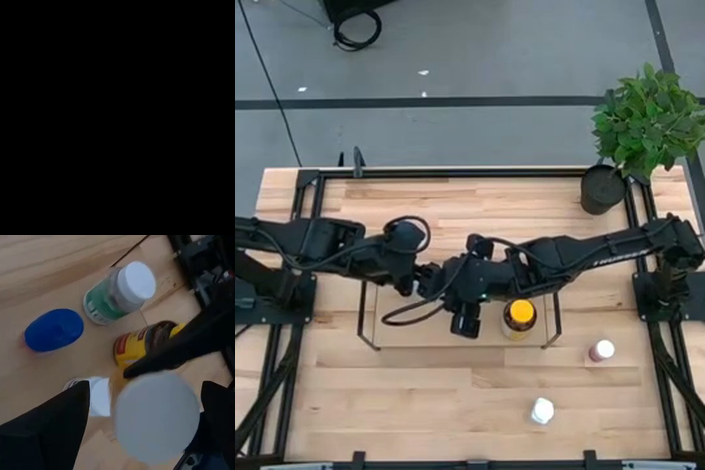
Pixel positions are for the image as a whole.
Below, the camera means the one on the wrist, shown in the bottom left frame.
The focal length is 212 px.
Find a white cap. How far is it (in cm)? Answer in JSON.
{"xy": [156, 418], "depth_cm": 10.3}
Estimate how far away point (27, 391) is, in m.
0.28
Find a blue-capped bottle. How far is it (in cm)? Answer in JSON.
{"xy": [53, 329], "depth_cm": 21.4}
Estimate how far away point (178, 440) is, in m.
0.11
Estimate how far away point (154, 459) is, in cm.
10.5
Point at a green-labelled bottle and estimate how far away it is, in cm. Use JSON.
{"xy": [121, 290], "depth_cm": 26.0}
